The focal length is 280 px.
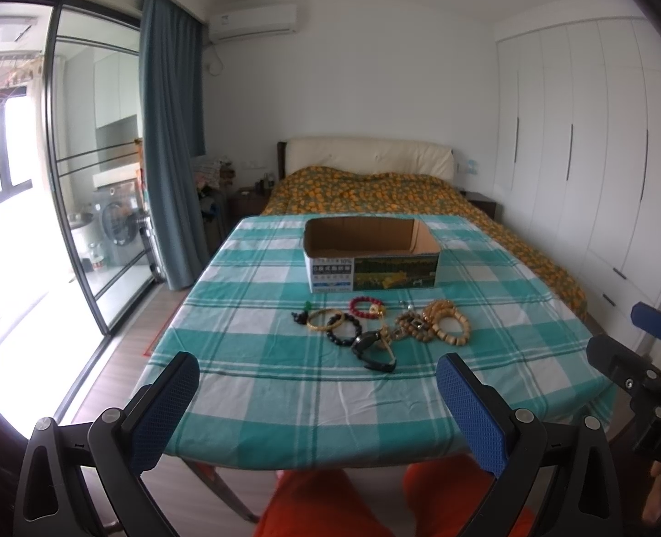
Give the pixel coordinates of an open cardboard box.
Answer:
(371, 255)

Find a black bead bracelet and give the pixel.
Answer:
[342, 329]

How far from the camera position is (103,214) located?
6.514 feet

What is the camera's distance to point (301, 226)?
0.939 meters

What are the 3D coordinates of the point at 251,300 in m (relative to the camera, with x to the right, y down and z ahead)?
(-0.159, 0.064, 0.554)

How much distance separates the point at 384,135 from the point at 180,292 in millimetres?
2319

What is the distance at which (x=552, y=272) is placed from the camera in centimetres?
119.5

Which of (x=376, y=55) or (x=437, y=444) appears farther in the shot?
(x=376, y=55)

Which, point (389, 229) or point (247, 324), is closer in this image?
point (247, 324)

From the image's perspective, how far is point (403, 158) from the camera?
2.485 metres

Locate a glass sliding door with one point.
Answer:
(68, 200)

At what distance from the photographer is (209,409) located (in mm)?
319

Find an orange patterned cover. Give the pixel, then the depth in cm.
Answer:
[388, 191], 232.7 cm

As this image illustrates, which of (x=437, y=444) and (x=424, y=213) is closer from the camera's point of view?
(x=437, y=444)

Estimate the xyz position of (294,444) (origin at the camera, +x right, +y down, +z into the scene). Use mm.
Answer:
(-40, 207, 285)

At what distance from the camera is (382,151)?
2.459 metres

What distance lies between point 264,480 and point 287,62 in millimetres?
3075

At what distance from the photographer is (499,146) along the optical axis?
252.5cm

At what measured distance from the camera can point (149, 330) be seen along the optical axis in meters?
1.536

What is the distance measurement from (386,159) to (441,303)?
2.259 meters

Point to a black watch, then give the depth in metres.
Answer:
(372, 351), 0.430 metres

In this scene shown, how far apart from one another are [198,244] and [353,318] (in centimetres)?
192.1

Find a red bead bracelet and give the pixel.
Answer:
(366, 306)
